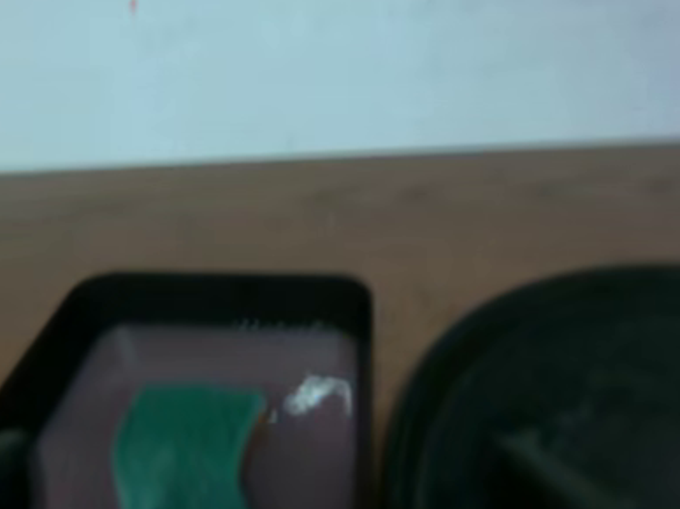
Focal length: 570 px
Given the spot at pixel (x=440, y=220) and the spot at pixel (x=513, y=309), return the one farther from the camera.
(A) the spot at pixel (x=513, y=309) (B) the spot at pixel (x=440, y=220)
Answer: B
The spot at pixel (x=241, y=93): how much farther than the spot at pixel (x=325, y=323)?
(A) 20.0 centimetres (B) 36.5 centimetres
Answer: A
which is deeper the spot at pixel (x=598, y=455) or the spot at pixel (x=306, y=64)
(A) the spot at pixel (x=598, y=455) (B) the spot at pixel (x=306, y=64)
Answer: B
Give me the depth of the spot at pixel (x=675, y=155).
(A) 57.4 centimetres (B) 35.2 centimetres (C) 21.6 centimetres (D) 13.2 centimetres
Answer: A
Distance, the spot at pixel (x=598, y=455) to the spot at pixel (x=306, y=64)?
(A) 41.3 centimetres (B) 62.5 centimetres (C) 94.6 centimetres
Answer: A
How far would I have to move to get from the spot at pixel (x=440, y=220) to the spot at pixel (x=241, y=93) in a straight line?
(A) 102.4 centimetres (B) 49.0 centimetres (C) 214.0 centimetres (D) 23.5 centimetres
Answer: D
